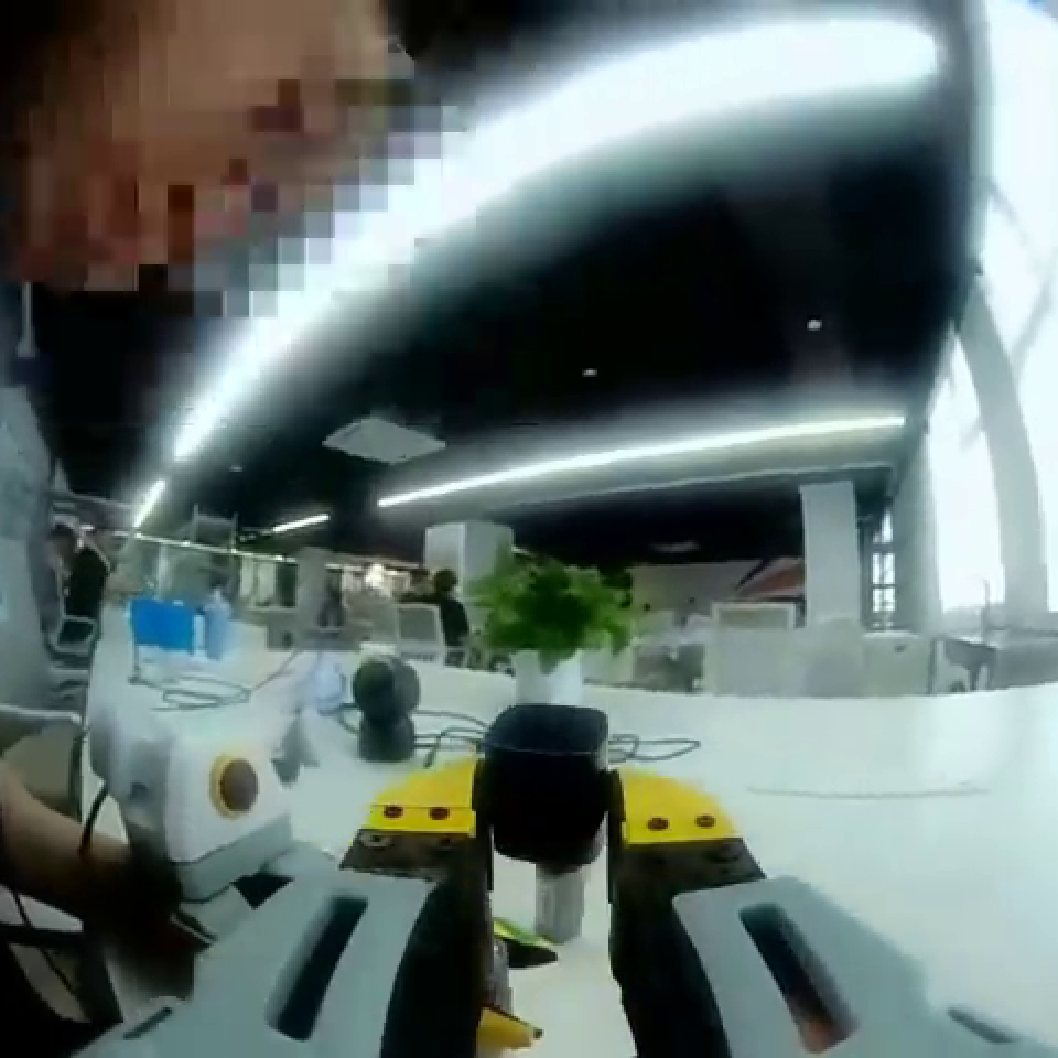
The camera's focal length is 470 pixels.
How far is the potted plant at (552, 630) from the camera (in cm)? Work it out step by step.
True span: about 28.9 cm
Endpoints: (484, 627), (629, 635)
Apparent span = sqrt((629 - 484)^2 + (635 - 627)^2) = 145 px
Distance = focal length * true span / apparent span = 470 * 28.9 / 145 = 93.7 cm
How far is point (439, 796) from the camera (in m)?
0.09
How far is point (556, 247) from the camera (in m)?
2.06
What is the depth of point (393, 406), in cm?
356.9
